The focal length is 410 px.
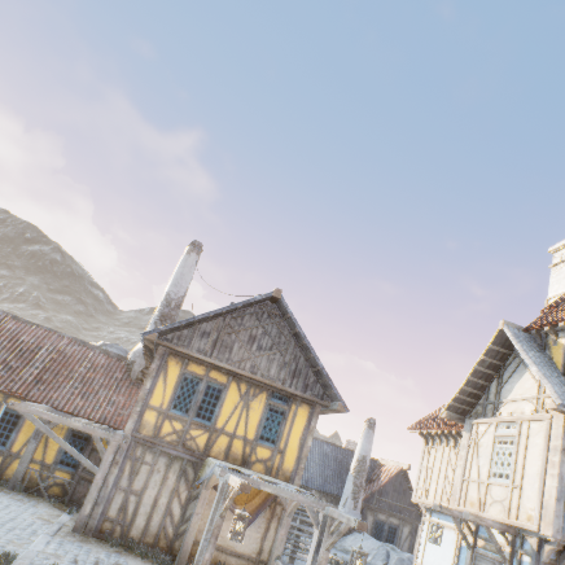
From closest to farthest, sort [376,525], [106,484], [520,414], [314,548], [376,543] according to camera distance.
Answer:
[314,548] → [106,484] → [520,414] → [376,543] → [376,525]

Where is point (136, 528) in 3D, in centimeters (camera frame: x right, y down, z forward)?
(-433, 733, 1124)

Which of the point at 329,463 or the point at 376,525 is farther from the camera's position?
the point at 329,463

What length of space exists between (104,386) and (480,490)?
13.8m

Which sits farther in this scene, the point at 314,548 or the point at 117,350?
the point at 117,350

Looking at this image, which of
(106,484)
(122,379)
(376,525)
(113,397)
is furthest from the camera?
(376,525)

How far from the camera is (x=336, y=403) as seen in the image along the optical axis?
44.4ft

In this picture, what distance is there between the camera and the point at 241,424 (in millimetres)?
13117

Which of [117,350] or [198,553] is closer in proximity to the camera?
[198,553]

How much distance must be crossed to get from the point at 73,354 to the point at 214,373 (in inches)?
280

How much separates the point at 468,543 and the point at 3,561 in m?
12.1

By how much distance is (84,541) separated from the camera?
33.9ft

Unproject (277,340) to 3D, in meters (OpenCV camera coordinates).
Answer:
(-0.20, 2.12, 14.20)

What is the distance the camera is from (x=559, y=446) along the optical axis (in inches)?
410

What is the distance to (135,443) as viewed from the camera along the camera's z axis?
12.0 metres

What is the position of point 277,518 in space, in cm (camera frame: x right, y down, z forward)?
(-17, 768, 1247)

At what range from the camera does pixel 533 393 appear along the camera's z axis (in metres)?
12.3

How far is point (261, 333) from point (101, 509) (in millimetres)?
7254

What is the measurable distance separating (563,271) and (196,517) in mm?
15675

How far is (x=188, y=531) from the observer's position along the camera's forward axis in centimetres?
1123

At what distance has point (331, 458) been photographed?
85.2 ft

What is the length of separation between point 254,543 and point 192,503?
7.70 ft

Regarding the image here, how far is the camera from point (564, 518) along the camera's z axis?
31.7 ft
